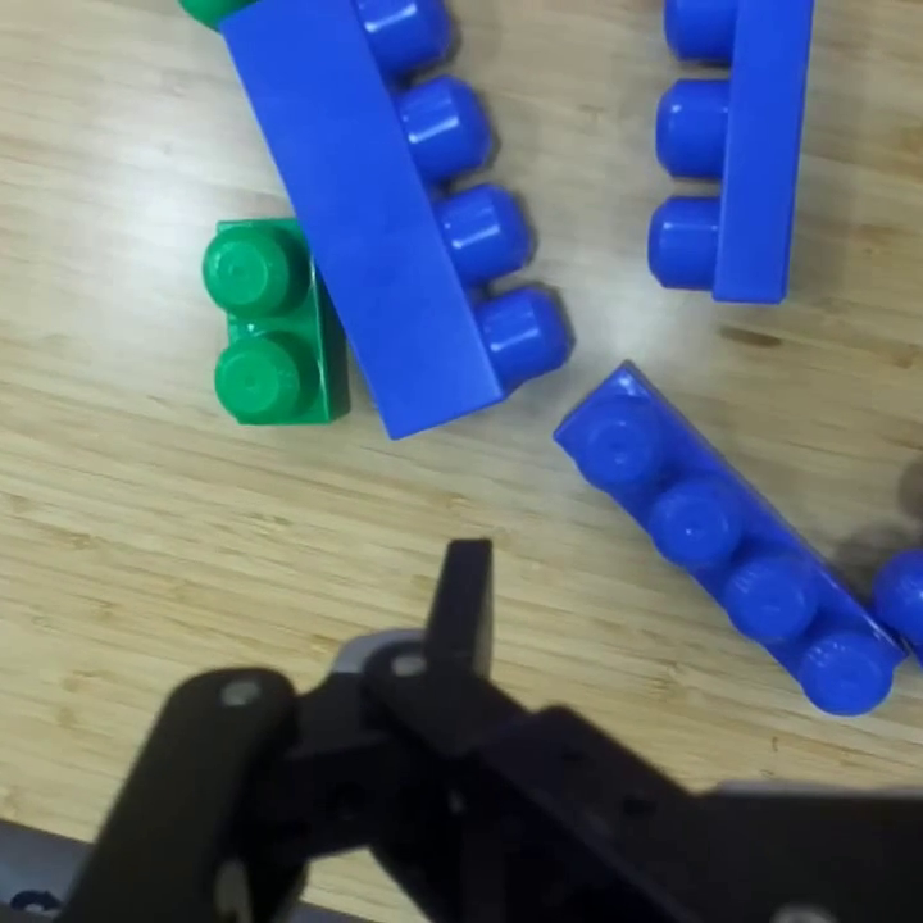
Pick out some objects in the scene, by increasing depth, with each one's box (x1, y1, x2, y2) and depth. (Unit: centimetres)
blue toy block: [649, 0, 814, 304], 24.9 cm
blue toy block: [554, 363, 906, 715], 26.1 cm
blue toy block: [219, 0, 570, 438], 26.1 cm
green toy block: [203, 219, 350, 426], 27.1 cm

